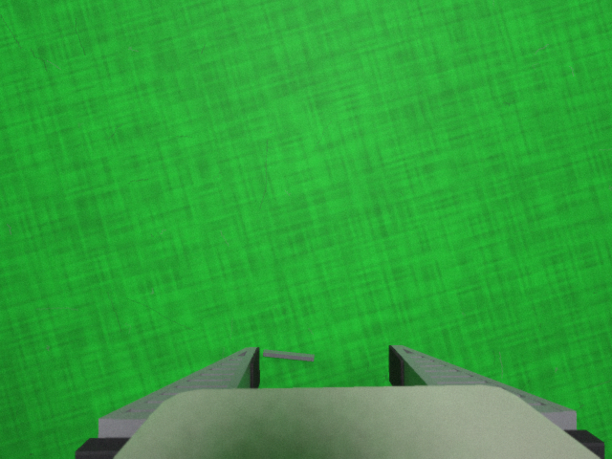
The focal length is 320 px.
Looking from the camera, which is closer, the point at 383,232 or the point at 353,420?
the point at 353,420

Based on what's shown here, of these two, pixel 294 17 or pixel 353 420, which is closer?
pixel 353 420

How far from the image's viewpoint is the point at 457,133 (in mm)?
212

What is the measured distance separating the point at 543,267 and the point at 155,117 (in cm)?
27.7

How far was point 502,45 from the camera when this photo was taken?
213 mm

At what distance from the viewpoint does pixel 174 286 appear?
8.30 inches

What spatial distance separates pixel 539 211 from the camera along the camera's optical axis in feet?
0.697

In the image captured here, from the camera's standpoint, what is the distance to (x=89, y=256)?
0.210 m

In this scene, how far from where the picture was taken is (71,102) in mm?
211

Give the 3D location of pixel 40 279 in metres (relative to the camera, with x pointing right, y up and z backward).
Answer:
(-0.175, -0.033, -0.210)

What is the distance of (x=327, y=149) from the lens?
0.212 meters

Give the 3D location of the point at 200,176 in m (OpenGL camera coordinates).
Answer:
(-0.070, 0.035, -0.211)

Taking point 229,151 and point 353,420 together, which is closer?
point 353,420

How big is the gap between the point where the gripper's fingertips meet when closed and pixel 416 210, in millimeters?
121

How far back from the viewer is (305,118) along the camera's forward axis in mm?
212

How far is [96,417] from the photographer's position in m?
0.210

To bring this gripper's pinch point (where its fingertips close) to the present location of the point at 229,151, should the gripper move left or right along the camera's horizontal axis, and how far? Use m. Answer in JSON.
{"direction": "left", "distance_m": 0.059}

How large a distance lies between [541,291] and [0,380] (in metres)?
0.363

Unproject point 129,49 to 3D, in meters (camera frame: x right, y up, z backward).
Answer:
(-0.117, 0.120, -0.211)

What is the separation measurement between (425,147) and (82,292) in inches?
9.70

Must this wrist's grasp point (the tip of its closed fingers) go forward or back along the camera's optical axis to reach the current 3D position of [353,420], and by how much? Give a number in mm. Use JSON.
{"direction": "back", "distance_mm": 77}

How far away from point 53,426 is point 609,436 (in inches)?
14.55

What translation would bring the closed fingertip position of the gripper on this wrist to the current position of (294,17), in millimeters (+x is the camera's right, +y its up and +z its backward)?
(-16, 200, -74)

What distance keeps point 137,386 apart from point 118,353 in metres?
0.025

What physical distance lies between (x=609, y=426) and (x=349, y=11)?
327mm
